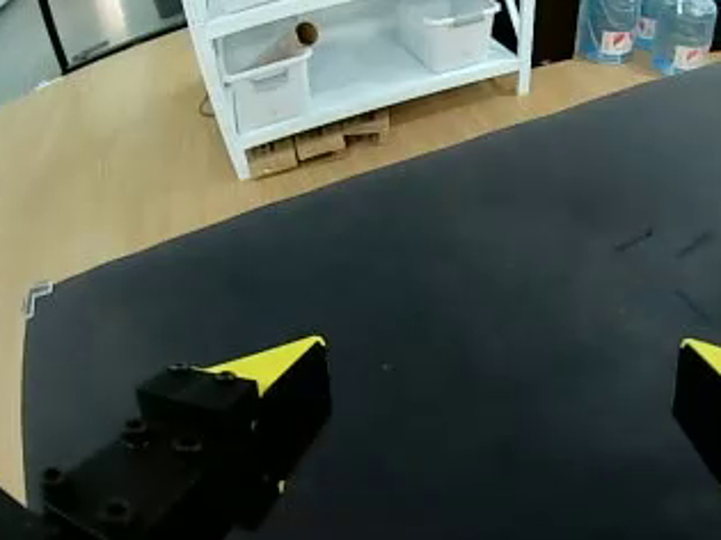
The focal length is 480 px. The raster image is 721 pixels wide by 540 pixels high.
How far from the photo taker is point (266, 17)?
4.014ft

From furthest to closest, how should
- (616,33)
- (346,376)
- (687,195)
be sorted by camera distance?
(616,33), (687,195), (346,376)

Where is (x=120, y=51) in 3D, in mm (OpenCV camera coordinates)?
(-1652, -1249, 2626)

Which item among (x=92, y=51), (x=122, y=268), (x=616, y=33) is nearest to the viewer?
(x=122, y=268)

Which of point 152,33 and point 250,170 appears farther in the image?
point 152,33

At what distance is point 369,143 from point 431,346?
4.641ft

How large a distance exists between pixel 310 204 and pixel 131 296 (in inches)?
7.21

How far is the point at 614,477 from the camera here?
0.785 feet

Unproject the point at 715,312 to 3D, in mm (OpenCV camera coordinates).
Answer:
(253, 44, 285)

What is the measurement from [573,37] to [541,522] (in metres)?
2.044

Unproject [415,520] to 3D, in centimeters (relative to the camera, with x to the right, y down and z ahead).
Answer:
(2.1, 14.6, 25.2)

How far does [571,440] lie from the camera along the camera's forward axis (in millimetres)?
261

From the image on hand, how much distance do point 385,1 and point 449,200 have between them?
159.9 cm

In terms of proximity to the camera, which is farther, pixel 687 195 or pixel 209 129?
pixel 209 129

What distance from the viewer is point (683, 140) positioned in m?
0.404

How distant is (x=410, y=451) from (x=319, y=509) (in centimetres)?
6.7

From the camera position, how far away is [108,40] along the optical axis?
100.56 inches

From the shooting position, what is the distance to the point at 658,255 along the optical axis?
0.327 metres

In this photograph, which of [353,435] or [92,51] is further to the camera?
[92,51]

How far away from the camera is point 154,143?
6.129ft

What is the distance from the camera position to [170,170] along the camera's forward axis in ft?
5.671

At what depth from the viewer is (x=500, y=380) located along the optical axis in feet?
0.974

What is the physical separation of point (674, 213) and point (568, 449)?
0.234 metres
